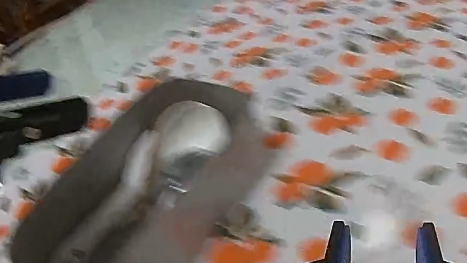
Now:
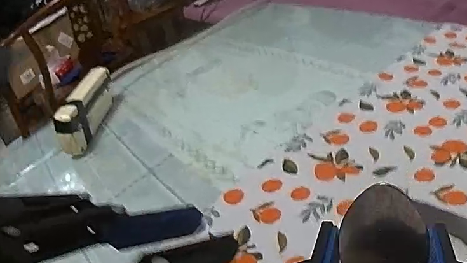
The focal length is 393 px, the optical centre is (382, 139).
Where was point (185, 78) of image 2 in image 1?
[66, 42]
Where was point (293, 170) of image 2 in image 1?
[124, 89]
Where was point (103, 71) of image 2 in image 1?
[0, 46]
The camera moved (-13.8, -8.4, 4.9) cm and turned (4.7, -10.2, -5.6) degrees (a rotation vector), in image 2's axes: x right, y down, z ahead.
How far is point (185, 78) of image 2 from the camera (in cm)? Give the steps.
Match in image 1: (66, 42)
Lens distortion: too large to triangulate
Estimated depth: about 63.6 cm
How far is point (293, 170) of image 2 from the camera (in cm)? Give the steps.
Match in image 1: (124, 89)
Lens distortion: too large to triangulate
Estimated depth: about 40.3 cm
